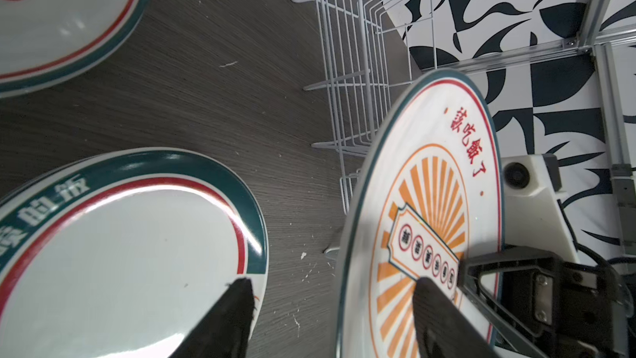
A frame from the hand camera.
1. For the plate at [91, 268], what's the left/right correction for the gripper?
I'd say 13.4 cm to the left.
2. After a 9 cm push forward along its pointing axis, is the end effector still shy of the plate at [91, 268]?
Nope.
